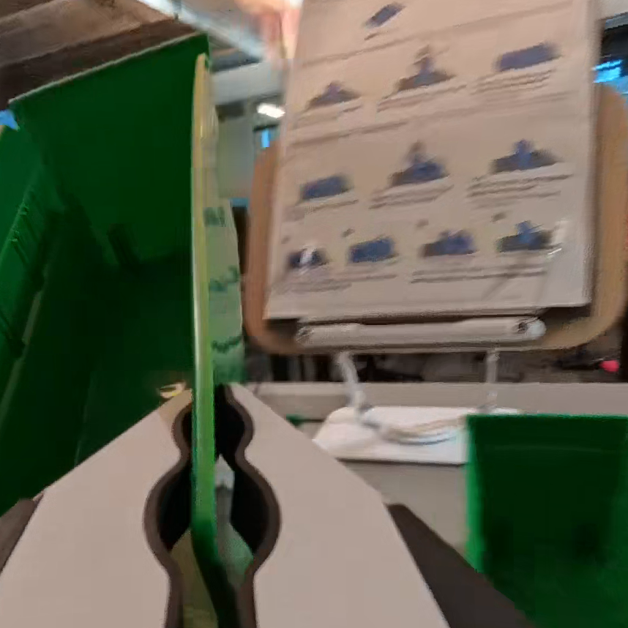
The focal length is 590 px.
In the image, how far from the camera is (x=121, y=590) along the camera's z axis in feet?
0.228

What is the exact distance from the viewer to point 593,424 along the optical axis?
429mm

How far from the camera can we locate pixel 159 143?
0.326 m

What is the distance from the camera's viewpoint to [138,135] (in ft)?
1.059

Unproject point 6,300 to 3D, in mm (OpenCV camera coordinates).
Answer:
(-128, -5, 233)

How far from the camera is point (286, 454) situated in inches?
4.08

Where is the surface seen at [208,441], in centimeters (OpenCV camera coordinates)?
(-2.1, 2.6, 11.3)

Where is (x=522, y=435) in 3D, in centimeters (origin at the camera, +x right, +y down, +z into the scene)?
(14.3, 9.1, 43.9)

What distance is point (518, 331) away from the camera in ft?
1.798

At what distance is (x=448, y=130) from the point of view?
2.068 feet

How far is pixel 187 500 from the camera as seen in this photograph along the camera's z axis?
101 mm

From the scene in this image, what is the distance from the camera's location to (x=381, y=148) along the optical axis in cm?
64.4
